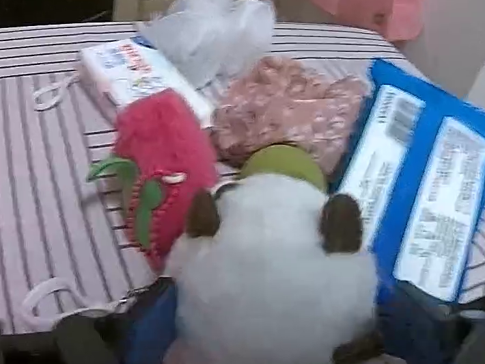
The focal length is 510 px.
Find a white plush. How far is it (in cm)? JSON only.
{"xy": [275, 283], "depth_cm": 13.1}
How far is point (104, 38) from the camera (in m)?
0.32
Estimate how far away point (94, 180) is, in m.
0.23
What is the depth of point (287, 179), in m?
0.15
